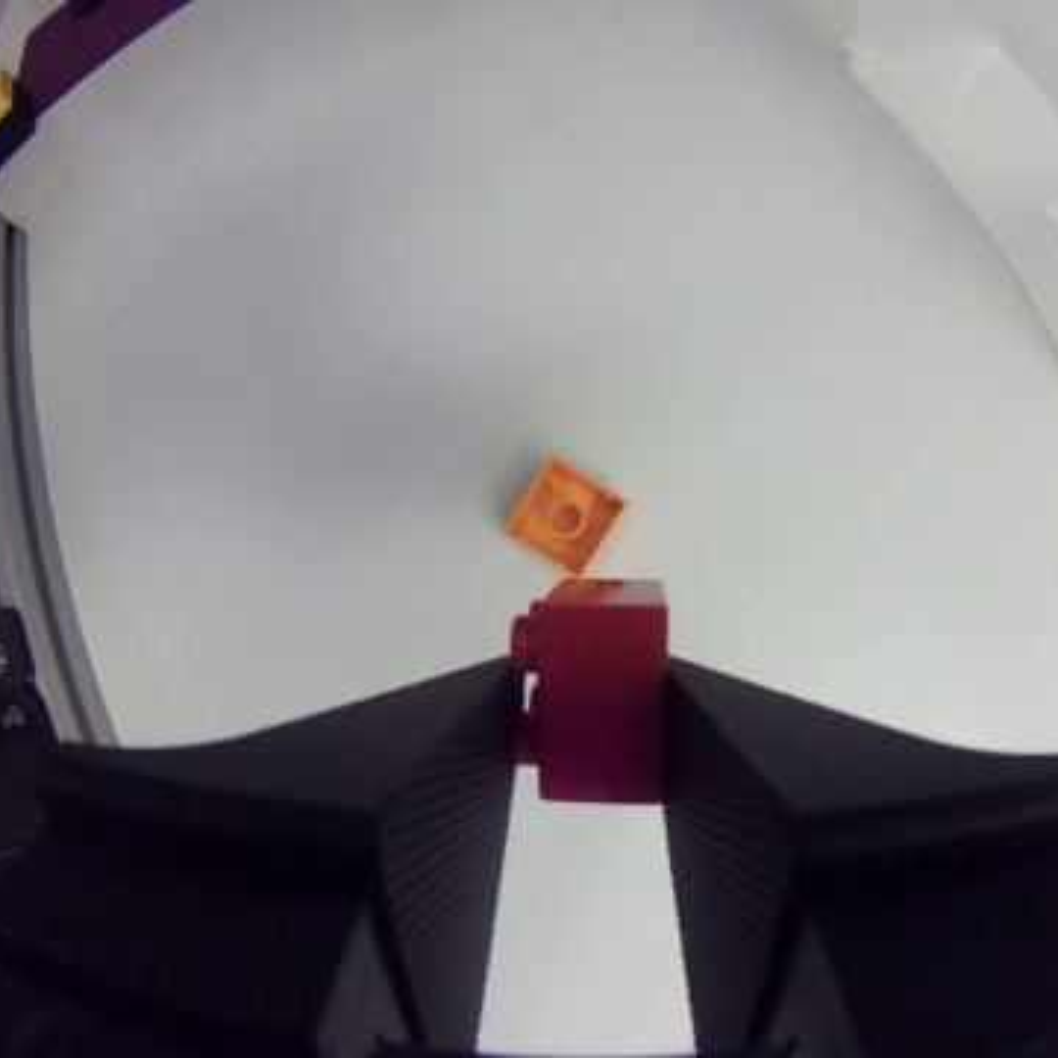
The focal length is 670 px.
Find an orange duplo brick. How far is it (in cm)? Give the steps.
Position in the image: (568, 512)
Edges: (528, 493), (602, 540)
Size in pixels = √((602 - 528)² + (540 - 493)²) = 88 px
True size ≈ 3.0 cm
Distance = focal length · true size / size in pixels = 670 · 3.0 / 88 = 22.8 cm
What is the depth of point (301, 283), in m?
0.274
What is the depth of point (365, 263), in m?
0.274
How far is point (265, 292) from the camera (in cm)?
27.4
